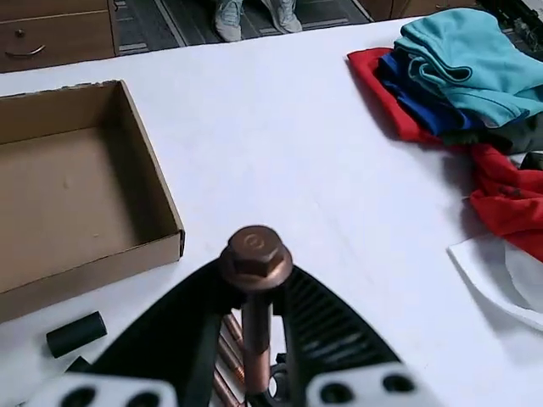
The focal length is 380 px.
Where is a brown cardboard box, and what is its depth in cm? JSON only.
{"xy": [89, 218], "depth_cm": 31.7}
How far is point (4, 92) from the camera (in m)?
0.36
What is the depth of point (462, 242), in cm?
38.6
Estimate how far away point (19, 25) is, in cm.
101.5
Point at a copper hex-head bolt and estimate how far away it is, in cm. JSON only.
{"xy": [255, 259], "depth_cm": 10.6}
